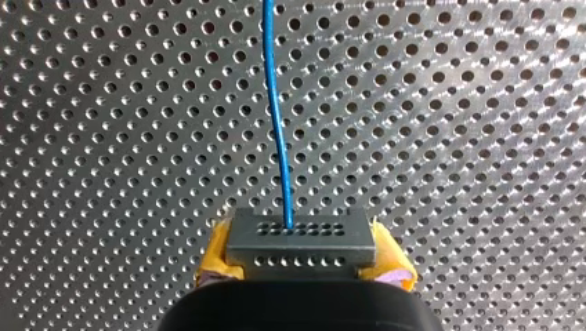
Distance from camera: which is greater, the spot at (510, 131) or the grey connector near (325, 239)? The spot at (510, 131) is farther.
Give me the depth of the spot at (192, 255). About 37.9 cm from the camera.
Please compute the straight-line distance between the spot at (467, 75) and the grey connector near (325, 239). That's roughly 23.1 cm.
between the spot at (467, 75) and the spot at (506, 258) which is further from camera The more distant is the spot at (506, 258).
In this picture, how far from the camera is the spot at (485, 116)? Roughly 30.6 cm from the viewpoint.
